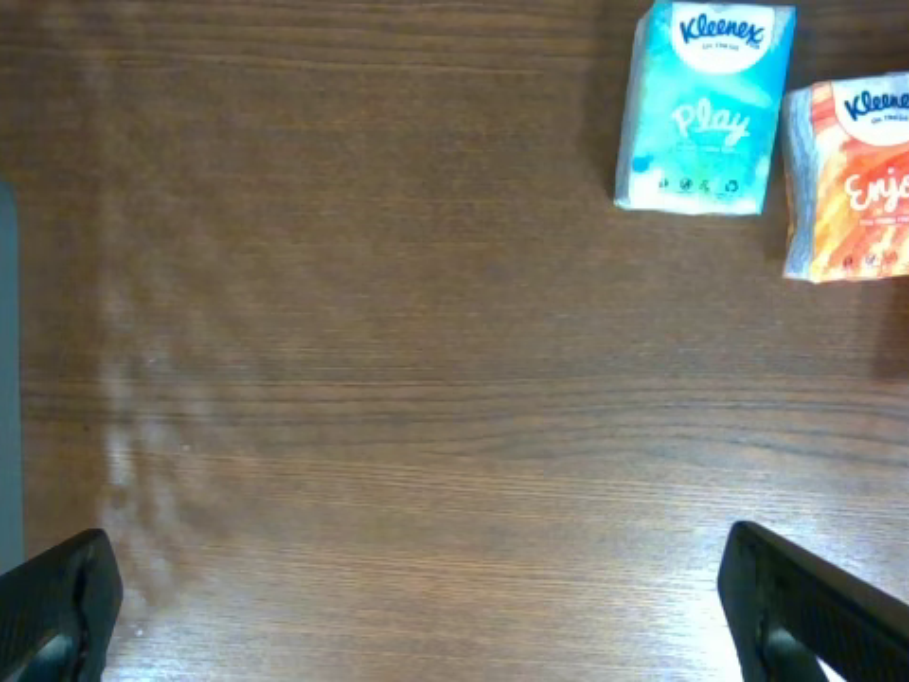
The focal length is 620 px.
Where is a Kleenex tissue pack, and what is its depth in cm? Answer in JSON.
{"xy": [711, 48], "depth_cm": 22.6}
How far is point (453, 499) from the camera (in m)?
0.296
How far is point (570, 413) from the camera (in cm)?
28.4
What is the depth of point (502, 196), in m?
0.269
